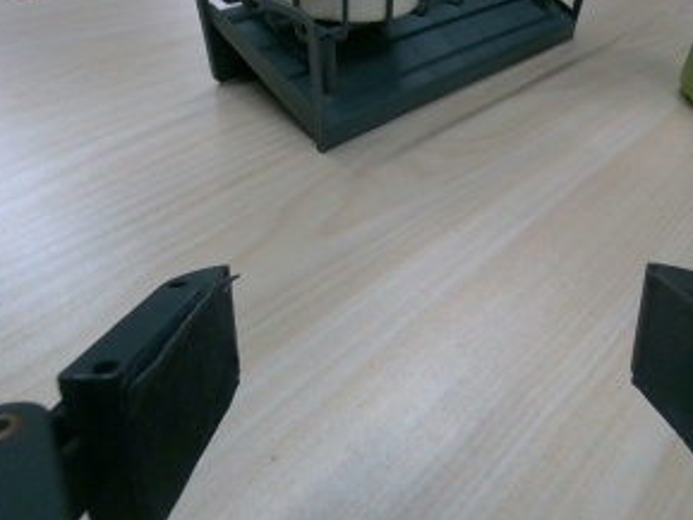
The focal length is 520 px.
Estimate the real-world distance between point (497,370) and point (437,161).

114 mm

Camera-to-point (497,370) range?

159 mm

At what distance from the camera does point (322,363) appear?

163 mm

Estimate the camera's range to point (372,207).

216 mm

